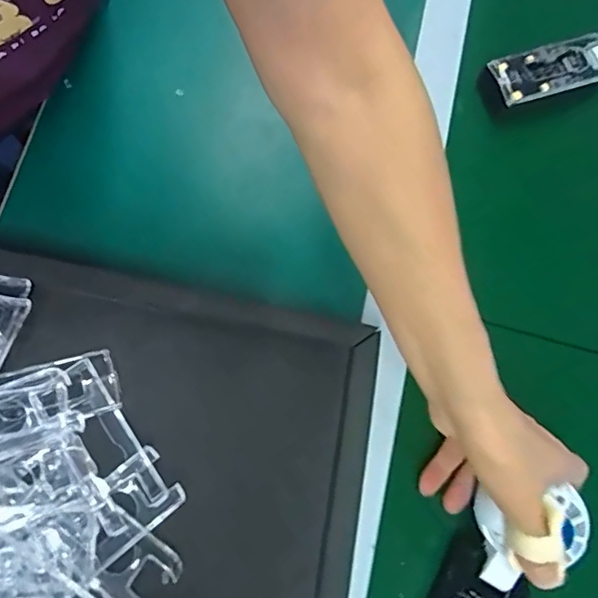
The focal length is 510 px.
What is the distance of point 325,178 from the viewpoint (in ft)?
0.914

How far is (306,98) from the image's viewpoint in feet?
0.798

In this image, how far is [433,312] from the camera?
290 millimetres

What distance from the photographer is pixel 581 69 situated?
457 millimetres

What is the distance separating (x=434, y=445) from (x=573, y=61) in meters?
0.341

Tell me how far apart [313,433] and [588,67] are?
381 millimetres

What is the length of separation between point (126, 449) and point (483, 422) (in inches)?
8.67

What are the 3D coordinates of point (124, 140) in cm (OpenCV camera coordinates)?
(-15.4, -13.9, 42.0)

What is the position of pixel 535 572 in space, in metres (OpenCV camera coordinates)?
(0.133, 0.156, 0.335)

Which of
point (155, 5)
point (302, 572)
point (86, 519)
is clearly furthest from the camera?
point (155, 5)

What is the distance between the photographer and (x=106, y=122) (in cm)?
41.5

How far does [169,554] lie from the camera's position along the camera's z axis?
33.4 centimetres

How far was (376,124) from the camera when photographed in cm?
25.2

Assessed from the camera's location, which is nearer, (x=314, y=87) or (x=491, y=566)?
(x=314, y=87)

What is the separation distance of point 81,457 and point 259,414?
123mm

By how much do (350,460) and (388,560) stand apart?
0.081m

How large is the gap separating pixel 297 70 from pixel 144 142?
0.775 feet

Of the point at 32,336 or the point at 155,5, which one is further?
the point at 155,5

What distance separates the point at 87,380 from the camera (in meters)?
0.344

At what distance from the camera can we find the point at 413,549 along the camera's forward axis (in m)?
0.391

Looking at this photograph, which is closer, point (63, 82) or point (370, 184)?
point (370, 184)

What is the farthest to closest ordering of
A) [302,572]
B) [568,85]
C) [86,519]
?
[568,85]
[302,572]
[86,519]

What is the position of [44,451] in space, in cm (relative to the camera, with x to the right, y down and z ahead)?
(-16.6, 9.8, 32.0)
